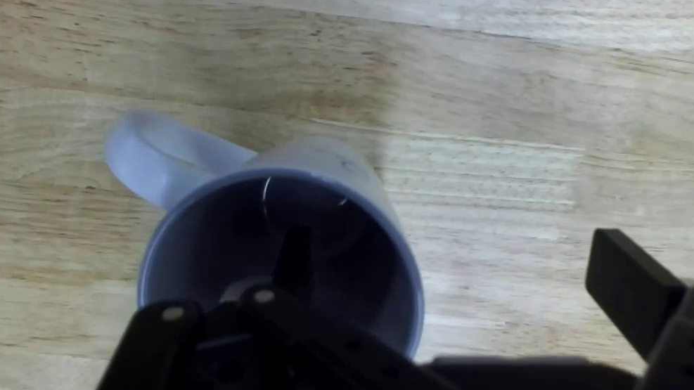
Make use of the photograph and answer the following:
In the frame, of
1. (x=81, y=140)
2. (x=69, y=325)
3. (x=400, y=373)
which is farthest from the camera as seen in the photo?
(x=69, y=325)

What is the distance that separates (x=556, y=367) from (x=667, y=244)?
227mm

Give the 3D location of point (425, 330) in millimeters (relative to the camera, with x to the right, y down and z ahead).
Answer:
(45, 77, 295)

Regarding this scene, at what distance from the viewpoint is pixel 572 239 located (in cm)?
27.8

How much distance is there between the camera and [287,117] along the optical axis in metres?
0.267

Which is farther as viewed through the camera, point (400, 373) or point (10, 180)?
point (10, 180)

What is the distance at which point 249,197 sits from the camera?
263mm

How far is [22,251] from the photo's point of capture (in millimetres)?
290

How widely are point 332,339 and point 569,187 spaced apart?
0.217 meters

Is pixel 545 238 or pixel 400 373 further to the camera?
pixel 545 238

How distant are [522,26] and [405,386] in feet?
0.716

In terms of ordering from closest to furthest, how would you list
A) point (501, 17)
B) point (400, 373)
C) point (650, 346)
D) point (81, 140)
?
point (400, 373) < point (650, 346) < point (501, 17) < point (81, 140)

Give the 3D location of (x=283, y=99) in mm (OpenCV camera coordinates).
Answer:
(-32, -49, 264)

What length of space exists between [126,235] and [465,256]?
0.186 meters

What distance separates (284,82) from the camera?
0.860 feet

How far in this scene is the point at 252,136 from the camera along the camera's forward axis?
0.270 m

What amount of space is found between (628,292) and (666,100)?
0.166 metres

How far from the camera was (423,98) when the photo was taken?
0.859ft

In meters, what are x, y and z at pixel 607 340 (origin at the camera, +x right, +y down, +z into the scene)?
(0.148, 0.083, 0.293)

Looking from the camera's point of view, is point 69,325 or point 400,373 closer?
point 400,373

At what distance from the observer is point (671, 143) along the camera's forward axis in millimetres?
263

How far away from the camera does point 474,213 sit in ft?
0.906

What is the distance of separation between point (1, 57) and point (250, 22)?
12.9 cm
